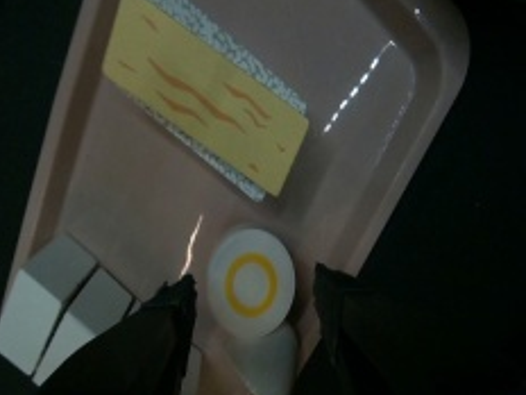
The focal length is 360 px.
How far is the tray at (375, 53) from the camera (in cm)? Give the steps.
Physical size ≈ 15.0 cm
Edge pixels: (63, 81), (368, 250)
Size in pixels = √((368 - 63)² + (250 - 81)²) = 349 px
Depth = focal length × physical size / size in pixels = 360 × 15.0 / 349 = 15.5 cm
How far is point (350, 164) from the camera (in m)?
0.171
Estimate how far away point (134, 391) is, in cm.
8.1
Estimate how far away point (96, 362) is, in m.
0.087
